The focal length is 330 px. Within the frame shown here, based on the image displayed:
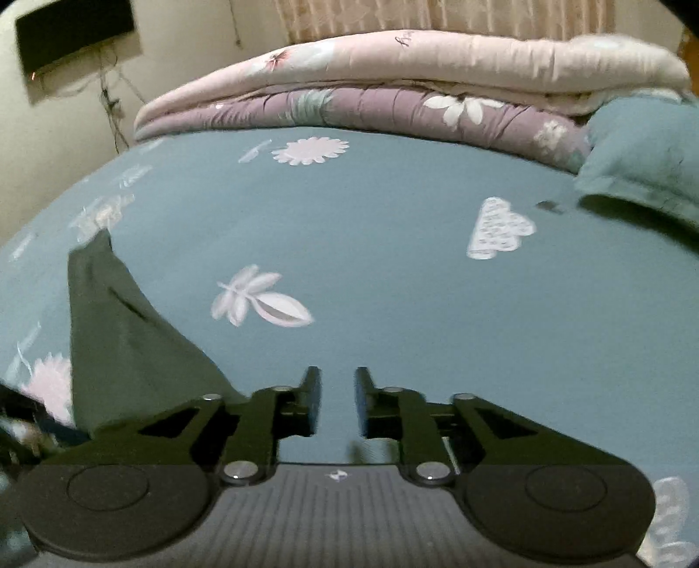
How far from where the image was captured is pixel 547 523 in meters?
0.037

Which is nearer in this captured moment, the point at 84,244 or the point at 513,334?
the point at 513,334

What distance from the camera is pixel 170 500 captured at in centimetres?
4.4

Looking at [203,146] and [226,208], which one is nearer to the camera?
[226,208]

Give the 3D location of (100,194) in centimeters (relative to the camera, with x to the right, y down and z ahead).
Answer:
(-66.6, -29.5, 69.5)

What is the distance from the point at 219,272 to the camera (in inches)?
13.93

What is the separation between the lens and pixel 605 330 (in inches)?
8.86

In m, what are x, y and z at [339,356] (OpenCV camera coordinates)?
(0.000, 0.045, 0.256)

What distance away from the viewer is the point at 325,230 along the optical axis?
1.243ft

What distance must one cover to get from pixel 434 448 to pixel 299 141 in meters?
0.684

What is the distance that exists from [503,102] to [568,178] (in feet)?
0.608

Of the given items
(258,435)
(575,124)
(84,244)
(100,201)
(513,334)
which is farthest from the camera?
(100,201)

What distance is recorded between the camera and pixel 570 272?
279 mm

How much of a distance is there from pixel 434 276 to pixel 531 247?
12.8 cm

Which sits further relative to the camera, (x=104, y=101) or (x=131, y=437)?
(x=104, y=101)

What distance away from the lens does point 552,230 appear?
12.92 inches

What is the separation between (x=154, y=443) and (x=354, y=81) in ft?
2.442

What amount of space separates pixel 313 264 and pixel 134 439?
0.287 metres

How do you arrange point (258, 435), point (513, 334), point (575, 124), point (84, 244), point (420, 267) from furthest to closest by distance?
point (84, 244)
point (575, 124)
point (420, 267)
point (513, 334)
point (258, 435)

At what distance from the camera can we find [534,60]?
0.370m

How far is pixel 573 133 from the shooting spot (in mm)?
401

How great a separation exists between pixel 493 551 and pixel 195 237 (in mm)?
461

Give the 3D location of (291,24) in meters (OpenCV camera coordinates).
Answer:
(-0.367, -2.110, 1.812)
